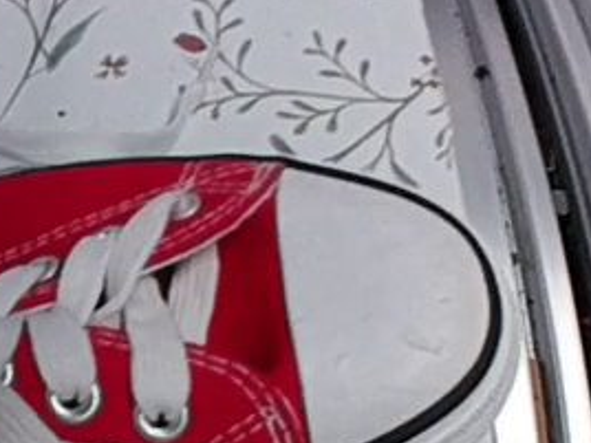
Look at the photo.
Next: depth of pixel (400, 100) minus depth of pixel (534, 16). -0.035 m
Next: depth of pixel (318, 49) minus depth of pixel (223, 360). 0.104 m
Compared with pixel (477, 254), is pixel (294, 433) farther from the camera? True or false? False
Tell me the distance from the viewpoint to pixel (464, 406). 0.135 m
